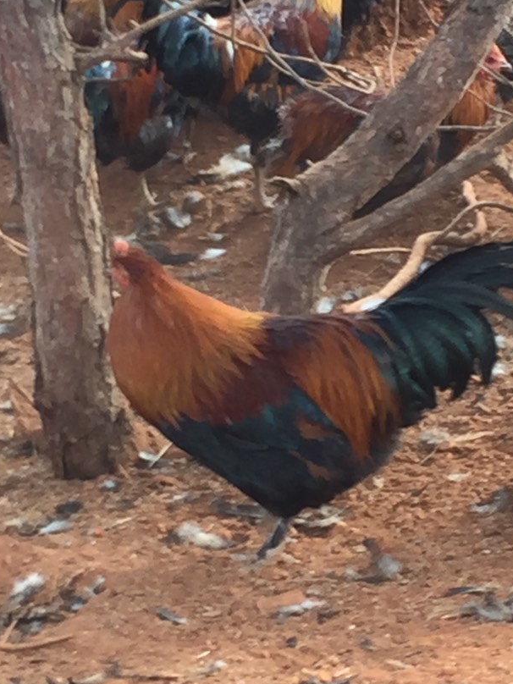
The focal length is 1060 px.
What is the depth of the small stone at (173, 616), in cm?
302.1
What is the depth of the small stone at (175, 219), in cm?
606.2
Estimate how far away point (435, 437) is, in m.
3.973
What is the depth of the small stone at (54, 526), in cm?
362.1
